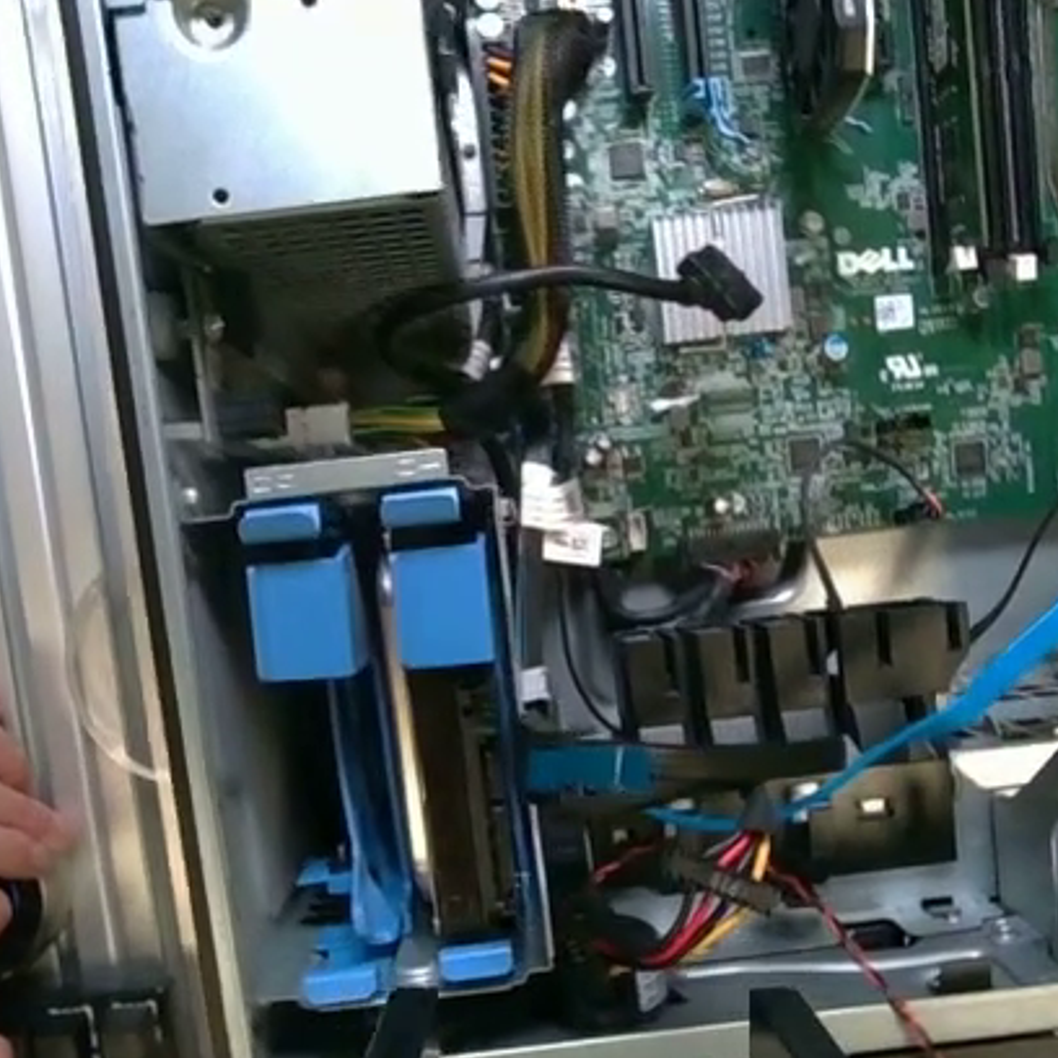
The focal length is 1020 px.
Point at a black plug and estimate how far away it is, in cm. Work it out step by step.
Location: (719, 286)
Opposite edges: (687, 256), (747, 317)
Apparent span = √((747 − 687)² + (317 − 256)²) = 86 px
Actual span ≈ 2.5 cm
Depth = focal length × actual span / apparent span = 1020 × 2.5 / 86 = 29.7 cm
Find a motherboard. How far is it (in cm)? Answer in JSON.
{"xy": [1030, 226], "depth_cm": 34.5}
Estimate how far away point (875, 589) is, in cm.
38.4
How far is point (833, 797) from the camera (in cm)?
28.3
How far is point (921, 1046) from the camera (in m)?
0.22
